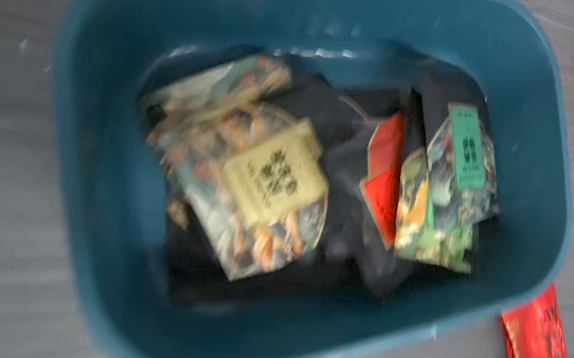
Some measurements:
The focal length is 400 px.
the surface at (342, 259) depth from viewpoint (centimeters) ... 21.4
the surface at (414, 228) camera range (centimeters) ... 20.7
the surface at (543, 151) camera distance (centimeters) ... 22.0
